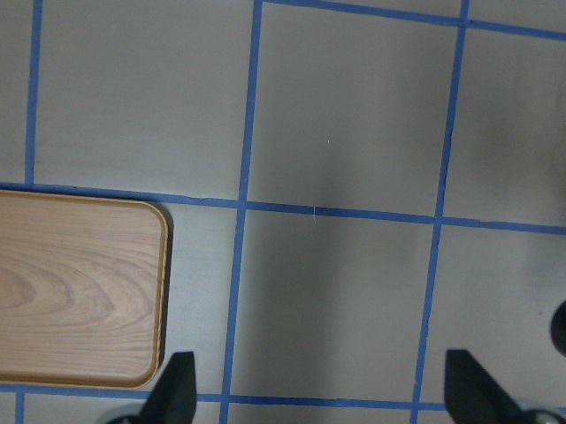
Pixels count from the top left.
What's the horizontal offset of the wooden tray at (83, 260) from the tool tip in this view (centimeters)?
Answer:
Estimate: 24.7 centimeters left.
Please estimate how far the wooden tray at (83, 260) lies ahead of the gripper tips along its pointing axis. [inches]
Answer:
Looks like 12.3 inches.
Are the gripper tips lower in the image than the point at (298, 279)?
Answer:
Yes.
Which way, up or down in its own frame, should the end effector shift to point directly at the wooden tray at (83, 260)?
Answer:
The gripper should go down.
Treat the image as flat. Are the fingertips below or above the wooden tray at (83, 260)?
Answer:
The fingertips appear below the wooden tray at (83, 260) in the image.
